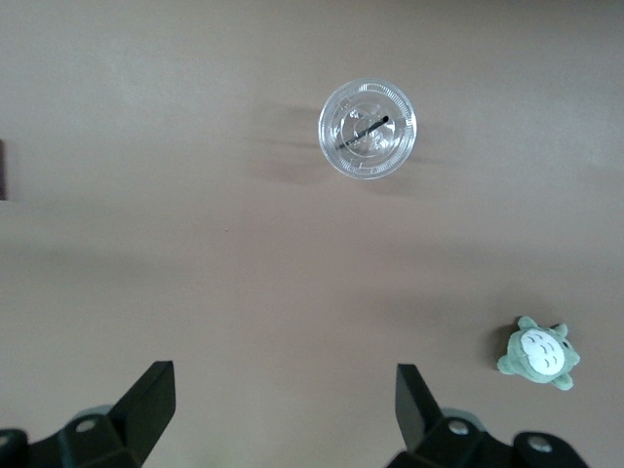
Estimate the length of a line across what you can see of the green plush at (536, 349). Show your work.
Real span ≈ 10.4 cm
Opposite edges: (508, 341), (578, 361)
Span in the image = √((578 - 508)² + (361 - 341)²) = 73 px
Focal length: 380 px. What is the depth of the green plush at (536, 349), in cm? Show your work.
Distance from the camera = focal length · real span / span in the image = 380 · 10.4 / 73 = 54.1 cm
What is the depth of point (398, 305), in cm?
56.5
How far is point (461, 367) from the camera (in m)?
0.59
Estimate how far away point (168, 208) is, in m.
0.54
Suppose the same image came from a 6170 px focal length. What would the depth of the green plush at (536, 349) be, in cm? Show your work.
Distance from the camera = focal length · real span / span in the image = 6170 · 10.4 / 73 = 879.0 cm
